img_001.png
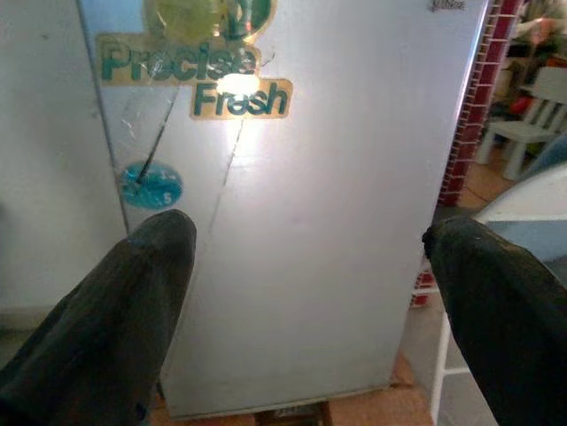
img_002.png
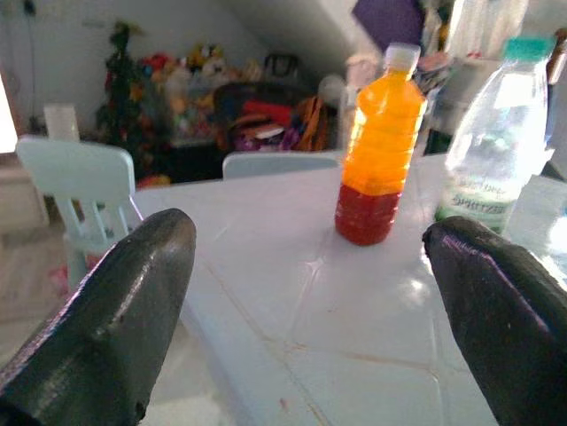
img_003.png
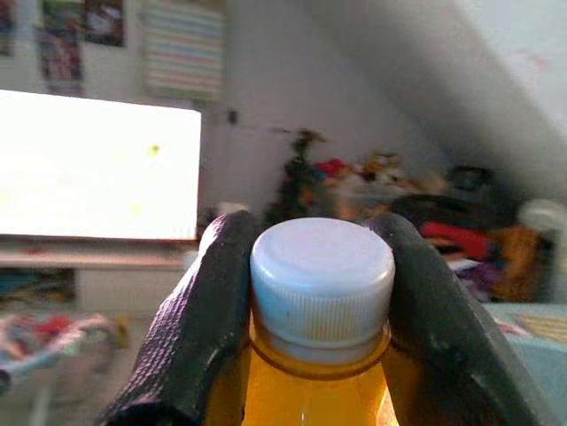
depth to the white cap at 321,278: 6.3 centimetres
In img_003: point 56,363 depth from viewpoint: 96.1 centimetres
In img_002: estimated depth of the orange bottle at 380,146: 34.4 centimetres
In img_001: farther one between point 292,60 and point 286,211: point 286,211
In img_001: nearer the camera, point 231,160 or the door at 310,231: point 231,160
